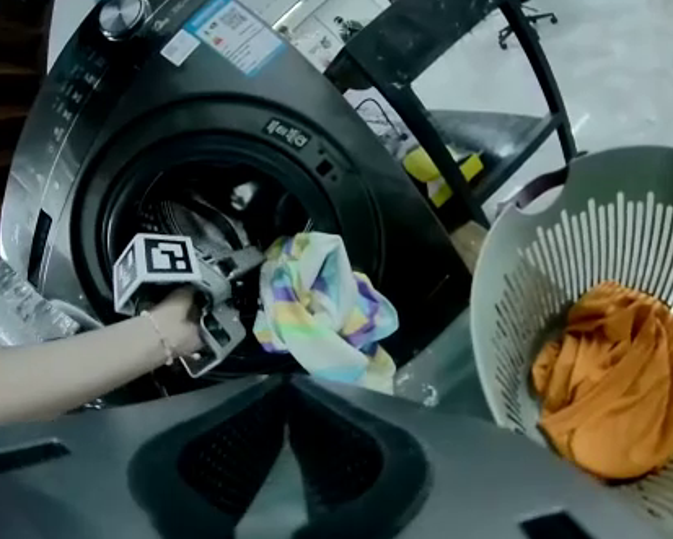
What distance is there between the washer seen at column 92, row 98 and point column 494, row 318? approximately 55 cm
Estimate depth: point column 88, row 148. approximately 19 cm
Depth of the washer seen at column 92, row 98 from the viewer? approximately 16 cm
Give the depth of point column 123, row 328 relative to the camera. approximately 18 cm
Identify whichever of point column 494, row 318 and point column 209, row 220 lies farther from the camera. point column 209, row 220
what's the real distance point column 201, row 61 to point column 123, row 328 approximately 30 cm
